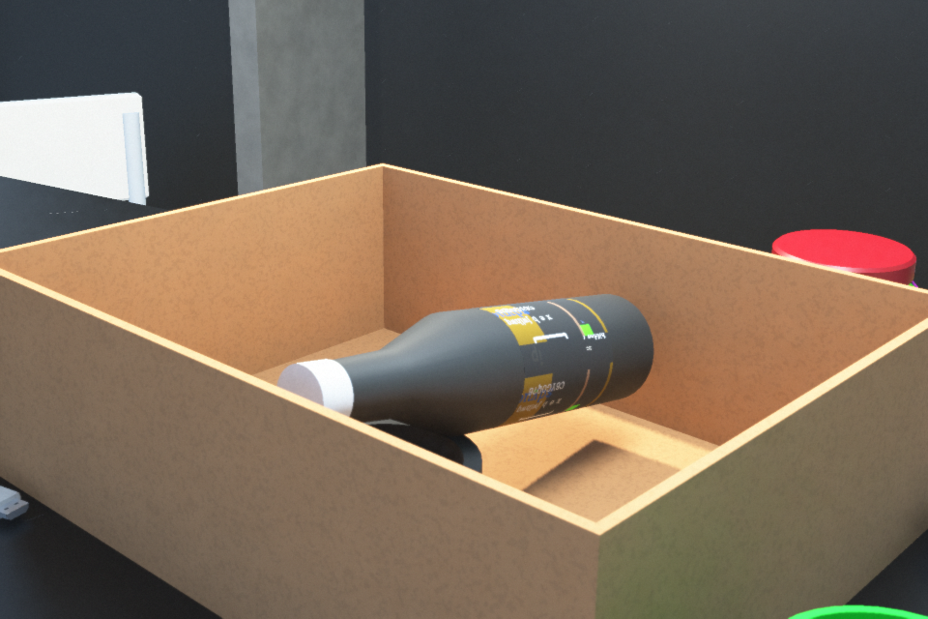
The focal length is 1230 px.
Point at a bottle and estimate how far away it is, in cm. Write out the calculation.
Position in the image: (488, 366)
Edges: (453, 310), (479, 430)
Span in the image = √((479 - 453)² + (430 - 310)²) = 123 px
Physical span ≈ 5.8 cm
Distance from the camera = focal length × physical span / span in the image = 1230 × 5.8 / 123 = 58.0 cm
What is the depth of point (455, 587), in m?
0.426
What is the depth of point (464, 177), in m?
3.658
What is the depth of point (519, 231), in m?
0.760
